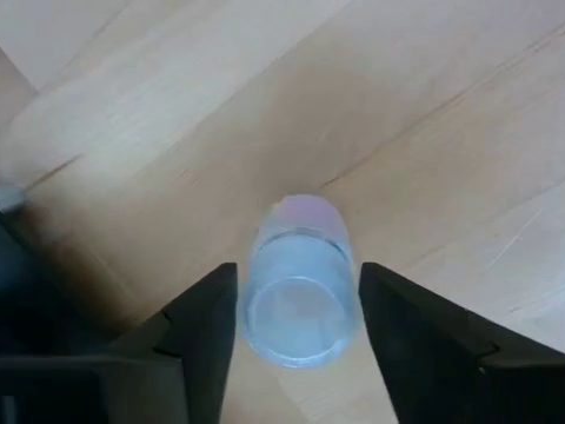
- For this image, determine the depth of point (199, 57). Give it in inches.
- It's roughly 5.4 inches from the lens.
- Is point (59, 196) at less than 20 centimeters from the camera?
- yep
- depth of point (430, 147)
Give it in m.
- Around 0.139 meters.
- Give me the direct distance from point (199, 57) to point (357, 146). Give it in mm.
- Just about 66 millimeters.
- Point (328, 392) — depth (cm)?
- The depth is 17.8 centimeters.
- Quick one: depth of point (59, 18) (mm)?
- I'd estimate 136 millimeters.
